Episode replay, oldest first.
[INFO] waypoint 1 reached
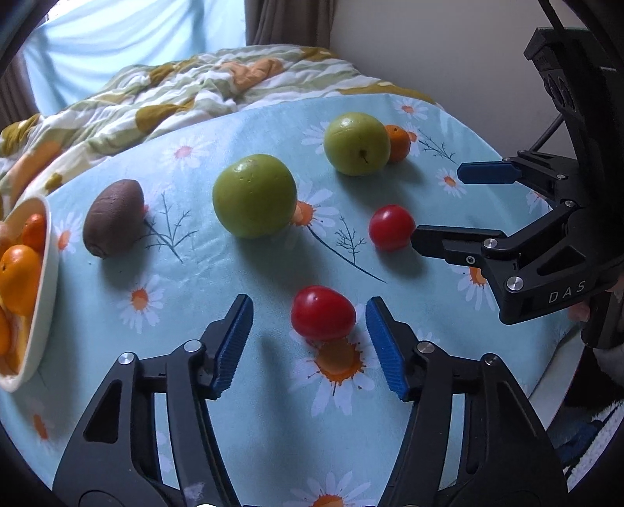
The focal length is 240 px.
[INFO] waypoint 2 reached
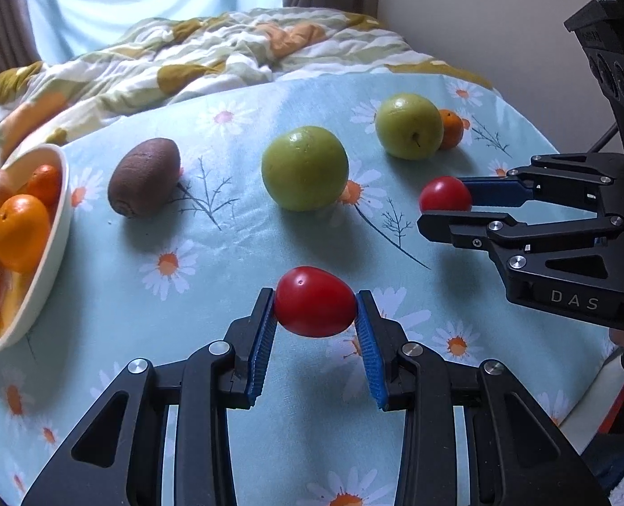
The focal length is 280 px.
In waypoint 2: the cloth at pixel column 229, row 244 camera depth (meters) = 0.163
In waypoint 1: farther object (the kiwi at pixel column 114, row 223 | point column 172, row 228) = point column 172, row 228
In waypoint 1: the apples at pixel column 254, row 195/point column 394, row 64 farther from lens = point column 394, row 64
